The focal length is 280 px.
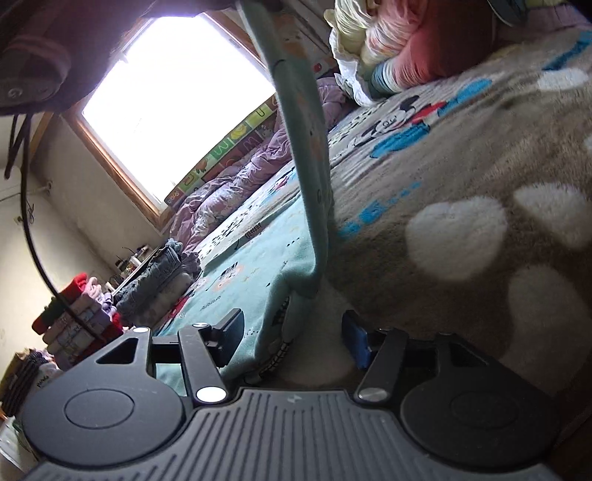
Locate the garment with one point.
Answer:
(307, 155)

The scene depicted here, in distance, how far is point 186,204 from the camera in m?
1.75

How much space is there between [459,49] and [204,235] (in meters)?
1.50

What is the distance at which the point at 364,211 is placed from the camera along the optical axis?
0.799 feet

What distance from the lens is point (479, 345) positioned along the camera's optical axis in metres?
0.09

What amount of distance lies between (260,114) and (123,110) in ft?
3.81

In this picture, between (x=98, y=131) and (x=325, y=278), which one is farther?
(x=98, y=131)

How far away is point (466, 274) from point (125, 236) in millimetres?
2433

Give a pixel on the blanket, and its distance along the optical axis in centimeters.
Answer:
(425, 166), 21.7 centimeters

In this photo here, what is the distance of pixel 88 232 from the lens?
79.26 inches

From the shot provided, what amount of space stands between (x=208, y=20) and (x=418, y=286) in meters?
2.25

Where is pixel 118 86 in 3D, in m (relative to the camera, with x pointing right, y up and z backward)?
(-1.401, 1.314, -1.605)

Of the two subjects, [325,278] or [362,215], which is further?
[362,215]

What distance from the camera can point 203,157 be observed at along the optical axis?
1772mm

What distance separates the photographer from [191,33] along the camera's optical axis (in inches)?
58.56

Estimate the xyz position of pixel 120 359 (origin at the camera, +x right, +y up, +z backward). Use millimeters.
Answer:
(-52, -34, -67)

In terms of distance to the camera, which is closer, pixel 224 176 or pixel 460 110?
pixel 460 110

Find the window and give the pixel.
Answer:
[174,100]

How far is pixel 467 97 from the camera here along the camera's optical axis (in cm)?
25.8

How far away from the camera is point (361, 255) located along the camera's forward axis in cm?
19.4
